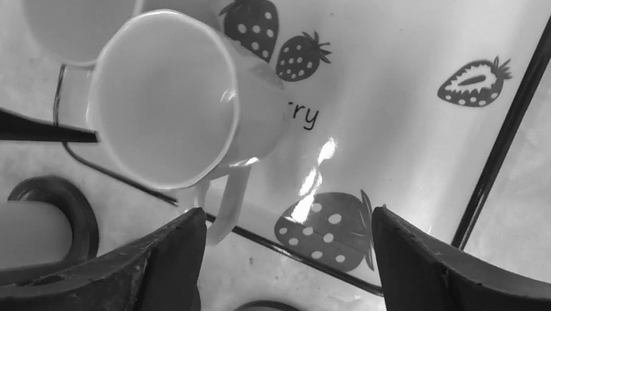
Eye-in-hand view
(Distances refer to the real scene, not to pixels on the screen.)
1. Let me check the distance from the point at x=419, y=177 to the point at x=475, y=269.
16.5 cm
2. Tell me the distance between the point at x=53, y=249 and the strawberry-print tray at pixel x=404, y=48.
34.1 cm
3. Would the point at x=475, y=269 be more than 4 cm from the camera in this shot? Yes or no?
Yes
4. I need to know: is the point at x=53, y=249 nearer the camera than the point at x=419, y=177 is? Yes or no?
No
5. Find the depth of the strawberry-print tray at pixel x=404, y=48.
23.0 cm
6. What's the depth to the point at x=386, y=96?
23.7 cm
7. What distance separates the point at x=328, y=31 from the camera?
24.7 cm
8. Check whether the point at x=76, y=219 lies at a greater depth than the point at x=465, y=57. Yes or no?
Yes
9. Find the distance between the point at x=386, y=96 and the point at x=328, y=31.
6.3 cm
